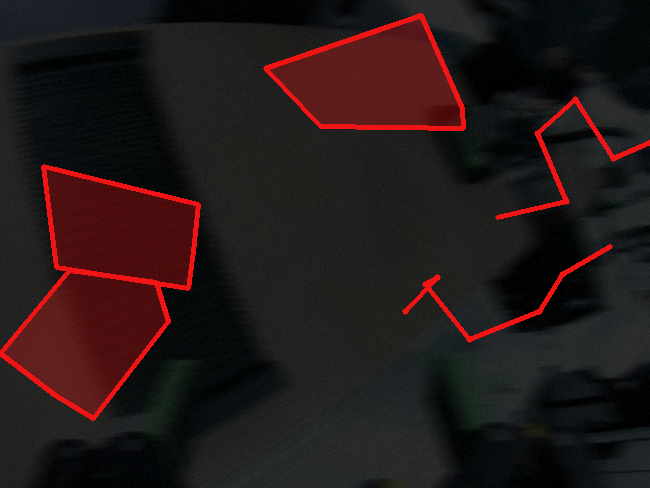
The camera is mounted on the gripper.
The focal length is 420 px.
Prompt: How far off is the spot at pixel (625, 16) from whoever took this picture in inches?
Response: 122.7

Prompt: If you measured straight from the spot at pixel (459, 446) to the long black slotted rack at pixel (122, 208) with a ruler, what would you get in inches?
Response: 16.5

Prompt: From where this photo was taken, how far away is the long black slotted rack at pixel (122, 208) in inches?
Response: 16.5

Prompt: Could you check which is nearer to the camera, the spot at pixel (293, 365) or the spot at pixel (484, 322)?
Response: spot at pixel (293, 365)

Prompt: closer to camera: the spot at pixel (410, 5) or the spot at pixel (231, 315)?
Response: spot at pixel (231, 315)

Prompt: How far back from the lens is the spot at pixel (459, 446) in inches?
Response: 4.1

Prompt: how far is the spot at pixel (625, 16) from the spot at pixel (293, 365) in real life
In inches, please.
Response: 189.5

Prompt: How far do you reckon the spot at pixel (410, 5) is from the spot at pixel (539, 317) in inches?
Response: 83.7

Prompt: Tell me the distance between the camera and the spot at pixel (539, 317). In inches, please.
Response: 96.2

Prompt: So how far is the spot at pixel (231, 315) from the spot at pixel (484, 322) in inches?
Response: 30.7

